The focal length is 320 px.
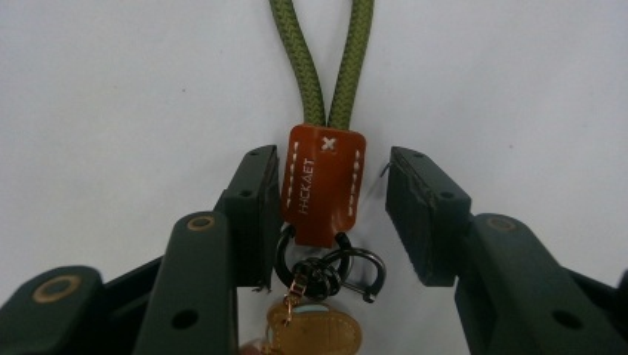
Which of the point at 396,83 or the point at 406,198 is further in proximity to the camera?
the point at 396,83

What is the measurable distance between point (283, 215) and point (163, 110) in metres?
0.054

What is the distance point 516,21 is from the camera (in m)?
0.111

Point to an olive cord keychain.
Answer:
(326, 59)

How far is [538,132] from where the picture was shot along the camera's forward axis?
0.118 metres

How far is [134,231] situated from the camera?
0.114 meters

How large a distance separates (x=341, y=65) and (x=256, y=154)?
0.040 metres

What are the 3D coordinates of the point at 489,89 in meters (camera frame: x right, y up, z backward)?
(0.063, 0.032, -0.114)

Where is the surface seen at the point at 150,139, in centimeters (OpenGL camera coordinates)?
(-5.6, 1.3, -10.9)

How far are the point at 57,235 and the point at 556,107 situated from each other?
18.5cm

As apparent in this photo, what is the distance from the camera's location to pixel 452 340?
0.130 metres

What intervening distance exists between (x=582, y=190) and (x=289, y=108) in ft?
0.382

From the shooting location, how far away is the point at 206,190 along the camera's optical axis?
113 millimetres

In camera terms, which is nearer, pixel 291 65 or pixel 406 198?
pixel 406 198

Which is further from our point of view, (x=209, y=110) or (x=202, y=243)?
(x=209, y=110)

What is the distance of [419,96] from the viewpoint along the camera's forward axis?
11.3 centimetres

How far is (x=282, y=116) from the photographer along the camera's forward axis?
0.363 ft

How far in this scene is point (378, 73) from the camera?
110mm
